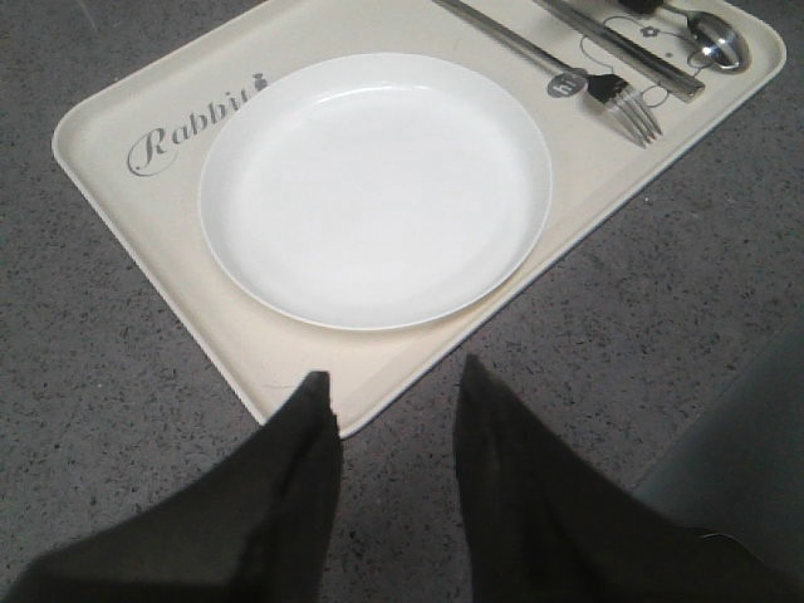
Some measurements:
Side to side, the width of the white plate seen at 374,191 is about 0.182 m.
